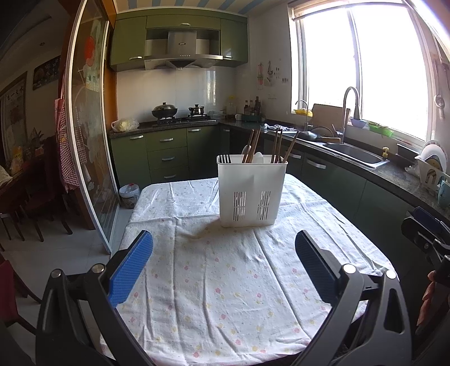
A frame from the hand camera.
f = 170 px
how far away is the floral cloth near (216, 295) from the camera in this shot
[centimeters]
approximately 23.7 cm
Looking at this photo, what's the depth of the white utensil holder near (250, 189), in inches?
approximately 13.9 in
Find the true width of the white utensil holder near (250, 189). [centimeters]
approximately 13.4 cm
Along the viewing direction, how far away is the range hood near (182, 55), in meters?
approximately 1.530 m
